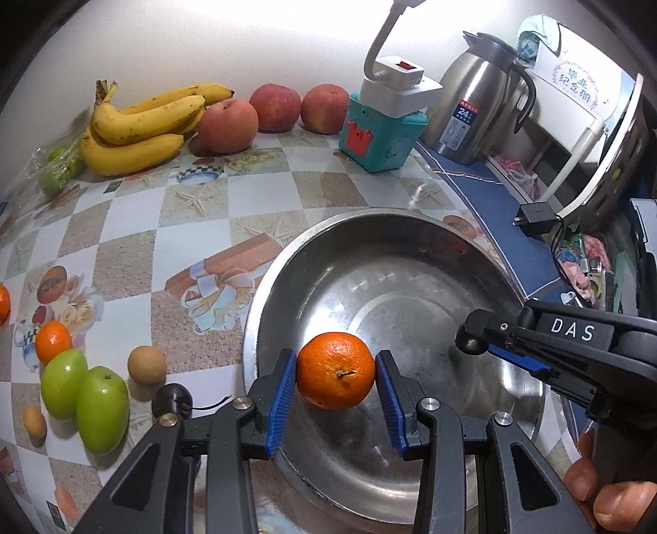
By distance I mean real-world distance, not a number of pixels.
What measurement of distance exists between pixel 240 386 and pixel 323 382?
0.210 ft

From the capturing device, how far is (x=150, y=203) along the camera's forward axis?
0.607 ft

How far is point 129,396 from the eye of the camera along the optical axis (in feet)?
0.370

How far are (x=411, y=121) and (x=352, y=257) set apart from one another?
17.6 cm

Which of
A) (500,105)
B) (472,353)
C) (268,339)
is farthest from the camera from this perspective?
(500,105)

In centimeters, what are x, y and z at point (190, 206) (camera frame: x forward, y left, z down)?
(19.4, 12.9, -7.6)

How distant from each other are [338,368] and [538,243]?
42.5 cm

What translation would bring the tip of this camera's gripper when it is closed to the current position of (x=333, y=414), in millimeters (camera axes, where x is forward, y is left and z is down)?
(11, -1, 42)

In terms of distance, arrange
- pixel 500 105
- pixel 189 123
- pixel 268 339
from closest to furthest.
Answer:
pixel 268 339, pixel 189 123, pixel 500 105

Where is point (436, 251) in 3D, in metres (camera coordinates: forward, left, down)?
(0.211, -0.093, -0.034)

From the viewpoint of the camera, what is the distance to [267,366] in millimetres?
124

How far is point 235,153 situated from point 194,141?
0.077m

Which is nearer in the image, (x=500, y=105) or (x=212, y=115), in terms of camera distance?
(x=212, y=115)

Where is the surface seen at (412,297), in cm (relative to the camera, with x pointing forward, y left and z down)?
(19.9, -6.5, 0.6)

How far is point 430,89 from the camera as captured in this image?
0.644ft

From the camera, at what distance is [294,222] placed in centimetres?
20.9

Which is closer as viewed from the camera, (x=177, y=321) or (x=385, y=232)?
(x=177, y=321)

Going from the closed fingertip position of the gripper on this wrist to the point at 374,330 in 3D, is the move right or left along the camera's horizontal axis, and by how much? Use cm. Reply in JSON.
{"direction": "right", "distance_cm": 3.0}

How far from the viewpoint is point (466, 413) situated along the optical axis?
0.514 ft

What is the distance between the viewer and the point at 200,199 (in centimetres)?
20.0

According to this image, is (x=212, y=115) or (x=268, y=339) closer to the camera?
(x=268, y=339)

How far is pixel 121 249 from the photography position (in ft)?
0.514

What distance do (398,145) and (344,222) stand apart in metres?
0.156

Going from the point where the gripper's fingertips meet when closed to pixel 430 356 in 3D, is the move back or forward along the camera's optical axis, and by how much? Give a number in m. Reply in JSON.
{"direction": "forward", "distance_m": 0.045}

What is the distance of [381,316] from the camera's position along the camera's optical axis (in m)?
0.184

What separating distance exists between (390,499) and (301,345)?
0.377 ft

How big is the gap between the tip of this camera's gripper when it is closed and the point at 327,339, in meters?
0.019
